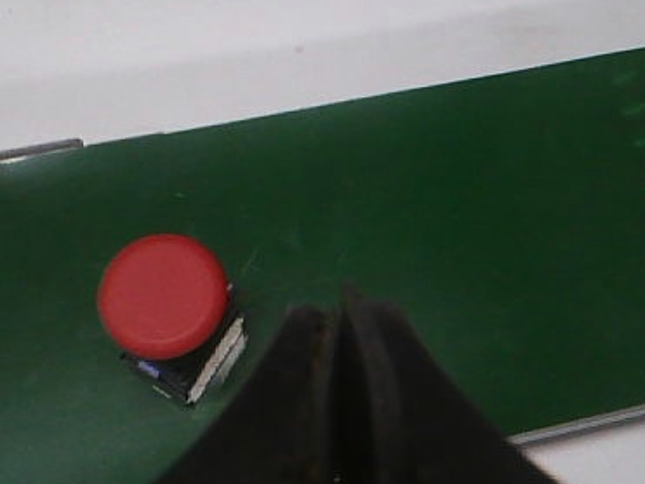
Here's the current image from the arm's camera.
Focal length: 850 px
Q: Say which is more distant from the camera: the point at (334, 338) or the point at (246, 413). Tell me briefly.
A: The farther one is the point at (334, 338).
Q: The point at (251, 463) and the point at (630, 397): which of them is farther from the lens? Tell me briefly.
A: That would be the point at (630, 397).
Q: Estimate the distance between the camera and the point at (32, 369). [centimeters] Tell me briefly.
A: That's 32.2 centimetres.
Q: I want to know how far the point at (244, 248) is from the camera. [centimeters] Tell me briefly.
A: Roughly 33.9 centimetres.
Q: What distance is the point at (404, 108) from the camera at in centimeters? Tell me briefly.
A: 36.0 centimetres, roughly.
